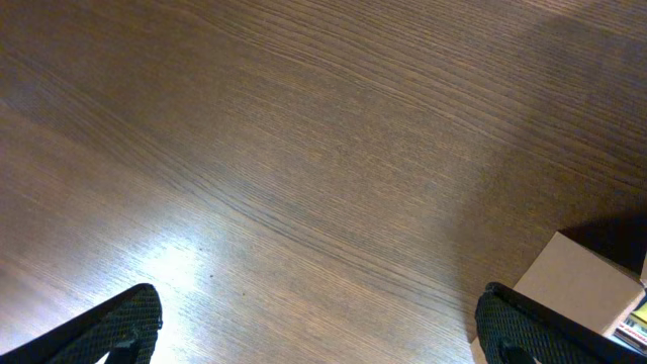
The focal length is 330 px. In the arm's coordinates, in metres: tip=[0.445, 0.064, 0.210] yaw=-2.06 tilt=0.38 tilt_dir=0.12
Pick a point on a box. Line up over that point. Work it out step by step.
Box: pixel (573, 281)
Spot straight below the gripper: (376, 185)
Offset right in the picture ≈ 0.144 m
Offset up in the picture ≈ -0.054 m
Picture right, in the arm's axes = (cos(yaw), sin(yaw)) = (cos(-2.06), sin(-2.06)) = (-0.470, -0.883)
Picture up, in the arm's axes = (-sin(yaw), cos(yaw)) = (0.883, -0.470)
Move = offset right × picture right + offset up × picture up = 0.144 × (-0.470, -0.883) + (-0.054) × (0.883, -0.470) = (-0.115, -0.102) m
New position = tip + move = (0.445, 0.064) + (-0.115, -0.102) = (0.330, -0.038) m
Distance to move = √((-0.115)² + (-0.102)²) = 0.154 m
Lined up already (within 0.02 m)? 0.154 ≥ 0.02, so no
